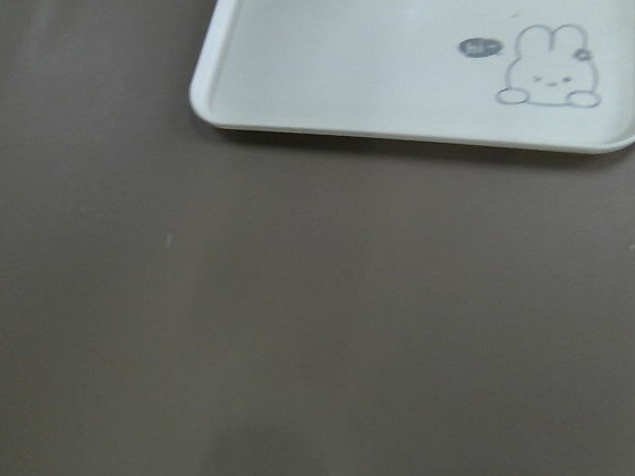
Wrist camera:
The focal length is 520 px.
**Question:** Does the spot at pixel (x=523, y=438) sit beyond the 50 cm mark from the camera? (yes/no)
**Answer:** No.

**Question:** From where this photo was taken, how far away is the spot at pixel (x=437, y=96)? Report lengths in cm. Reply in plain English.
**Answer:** The spot at pixel (x=437, y=96) lies at roughly 35.5 cm from the camera.

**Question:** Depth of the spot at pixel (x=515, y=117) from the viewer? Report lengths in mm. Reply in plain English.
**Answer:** The camera sees the spot at pixel (x=515, y=117) at a depth of 337 mm.

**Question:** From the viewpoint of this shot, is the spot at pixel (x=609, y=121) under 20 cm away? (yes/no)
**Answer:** No.

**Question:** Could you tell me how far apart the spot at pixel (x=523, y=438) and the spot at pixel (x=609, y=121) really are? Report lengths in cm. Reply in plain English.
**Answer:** The real-world distance between the spot at pixel (x=523, y=438) and the spot at pixel (x=609, y=121) is approximately 19.5 cm.

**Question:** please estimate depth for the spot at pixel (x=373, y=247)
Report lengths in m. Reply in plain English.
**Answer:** The spot at pixel (x=373, y=247) has a depth from the camera of 0.330 m.

